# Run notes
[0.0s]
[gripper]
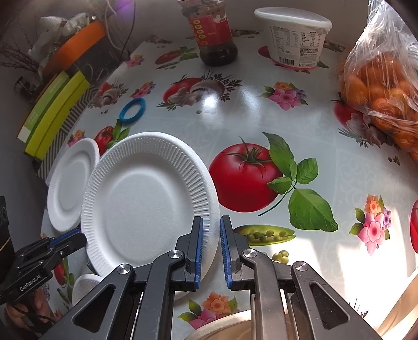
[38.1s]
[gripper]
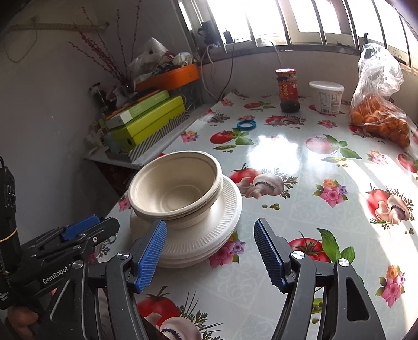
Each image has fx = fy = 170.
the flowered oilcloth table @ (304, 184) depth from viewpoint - 236 mm
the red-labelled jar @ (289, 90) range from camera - 414 mm
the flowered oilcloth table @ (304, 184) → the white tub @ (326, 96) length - 325 mm
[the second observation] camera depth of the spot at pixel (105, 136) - 571 mm
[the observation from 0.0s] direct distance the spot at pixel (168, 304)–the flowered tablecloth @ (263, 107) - 196 mm
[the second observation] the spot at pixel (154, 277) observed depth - 185 mm
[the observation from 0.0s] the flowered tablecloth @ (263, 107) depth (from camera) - 178 mm
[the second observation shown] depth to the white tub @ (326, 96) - 361 mm
